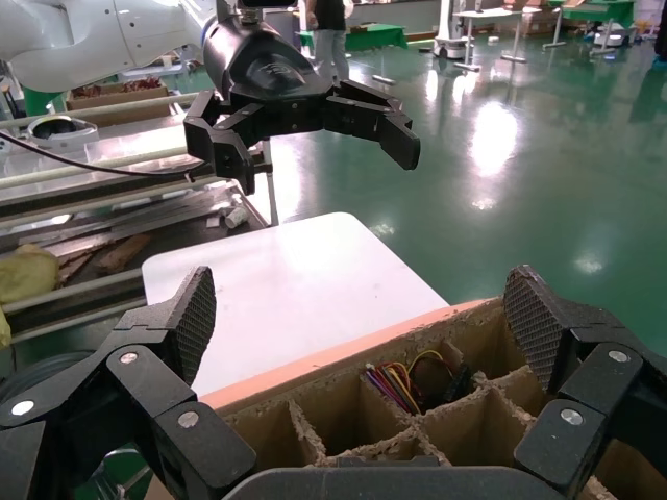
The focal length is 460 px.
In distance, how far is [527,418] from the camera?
388 mm

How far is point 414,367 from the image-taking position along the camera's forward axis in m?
0.467

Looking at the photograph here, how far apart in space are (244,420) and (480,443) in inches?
8.67

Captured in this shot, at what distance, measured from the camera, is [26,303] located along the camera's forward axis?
1298mm

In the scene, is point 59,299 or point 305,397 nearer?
point 305,397

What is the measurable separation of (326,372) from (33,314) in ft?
4.208

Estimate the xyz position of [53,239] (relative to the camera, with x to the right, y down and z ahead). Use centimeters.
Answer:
(-104.0, -4.0, 166.7)

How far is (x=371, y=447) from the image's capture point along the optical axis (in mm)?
372

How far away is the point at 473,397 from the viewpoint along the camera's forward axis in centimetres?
41.3

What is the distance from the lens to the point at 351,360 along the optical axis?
43.6 centimetres

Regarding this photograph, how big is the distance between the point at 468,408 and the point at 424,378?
6.6 centimetres

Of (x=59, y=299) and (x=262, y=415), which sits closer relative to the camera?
(x=262, y=415)

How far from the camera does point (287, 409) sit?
1.360 feet

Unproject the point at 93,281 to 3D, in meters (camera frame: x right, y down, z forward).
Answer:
(-0.735, 0.098, 1.376)

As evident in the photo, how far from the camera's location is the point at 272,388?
408 mm

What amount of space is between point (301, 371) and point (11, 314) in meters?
1.305
